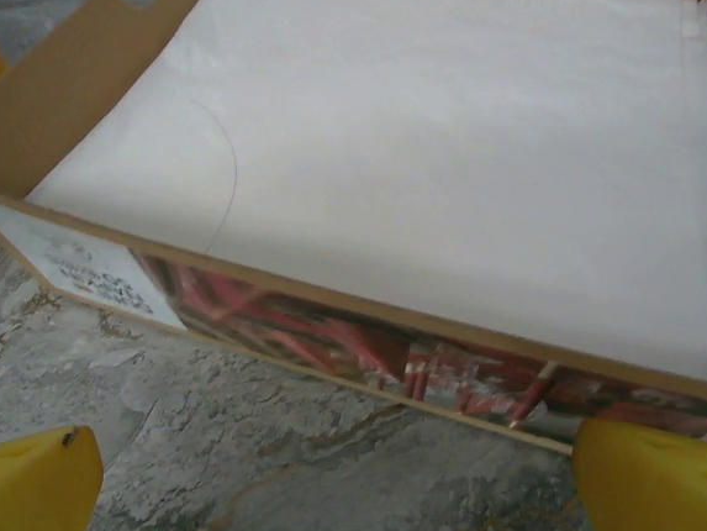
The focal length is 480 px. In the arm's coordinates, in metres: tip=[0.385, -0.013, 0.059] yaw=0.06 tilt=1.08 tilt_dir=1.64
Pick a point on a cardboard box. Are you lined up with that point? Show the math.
Cardboard box: at (343, 336)
Going straight down, the gripper lands at: (342, 492)
Gap right in the picture ≈ 0.002 m
Gap up in the picture ≈ 0.024 m
Picture right, in the arm's axes = (cos(yaw), sin(yaw)) = (cos(0.06), sin(0.06)) = (0.998, 0.060)
Picture up, in the arm's axes = (-sin(yaw), cos(yaw)) = (-0.060, 0.998)
Move = gap right × picture right + gap up × picture up = 0.002 × (0.998, 0.060) + 0.024 × (-0.060, 0.998) = (0.001, 0.024) m
New position = tip + move = (0.385, -0.013) + (0.001, 0.024) = (0.386, 0.011) m
Length of the move = √(0.001² + 0.024²) = 0.024 m
Lined up (within 0.02 m)? 0.024 ≥ 0.02, so no
